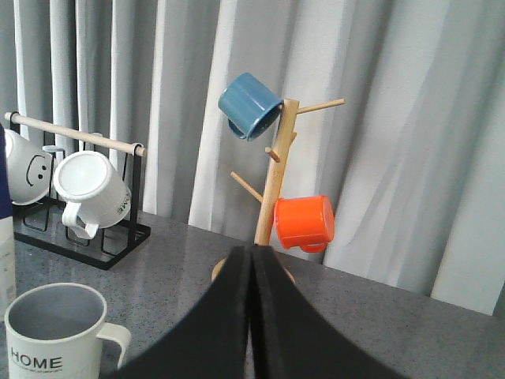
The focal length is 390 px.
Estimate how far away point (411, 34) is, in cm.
55.9
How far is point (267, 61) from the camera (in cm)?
66.9
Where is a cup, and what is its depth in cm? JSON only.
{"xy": [249, 104], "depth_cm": 51.8}
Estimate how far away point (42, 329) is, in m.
0.378
